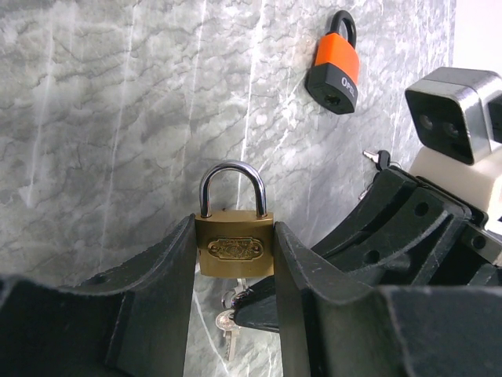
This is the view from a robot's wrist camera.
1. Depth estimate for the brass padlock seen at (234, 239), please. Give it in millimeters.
The camera is 143 millimeters from the brass padlock seen at (234, 239).
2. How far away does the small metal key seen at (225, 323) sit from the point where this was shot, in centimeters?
It's 17.4 centimeters away.
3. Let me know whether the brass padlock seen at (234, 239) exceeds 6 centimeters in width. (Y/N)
N
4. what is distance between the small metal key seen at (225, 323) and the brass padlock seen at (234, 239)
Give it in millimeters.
It comes to 62 millimeters.
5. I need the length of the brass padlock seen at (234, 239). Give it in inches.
2.2 inches, roughly.
